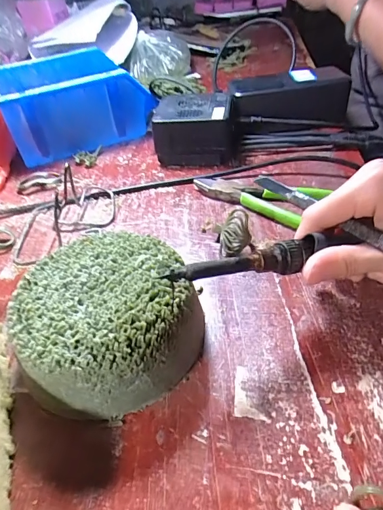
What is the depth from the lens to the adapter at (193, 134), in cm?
38.7
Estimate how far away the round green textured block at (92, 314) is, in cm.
21.5
